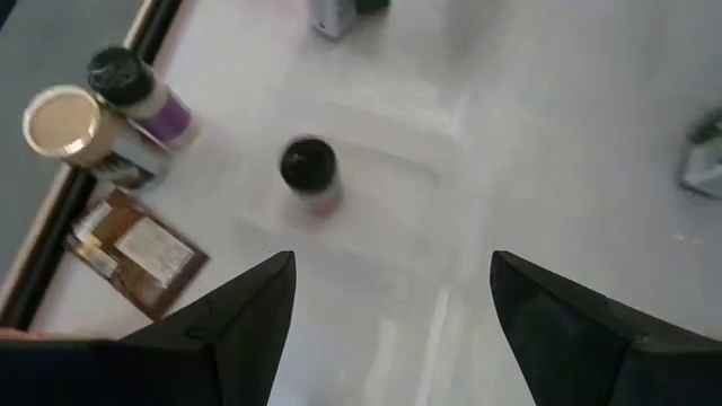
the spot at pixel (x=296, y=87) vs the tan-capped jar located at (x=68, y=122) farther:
spot at pixel (x=296, y=87)
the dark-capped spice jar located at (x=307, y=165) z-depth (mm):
277
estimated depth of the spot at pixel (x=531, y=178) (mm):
392
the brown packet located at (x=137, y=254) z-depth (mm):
357
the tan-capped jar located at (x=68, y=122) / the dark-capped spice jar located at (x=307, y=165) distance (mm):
191
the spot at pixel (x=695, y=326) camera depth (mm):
360
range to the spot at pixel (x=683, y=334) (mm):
61
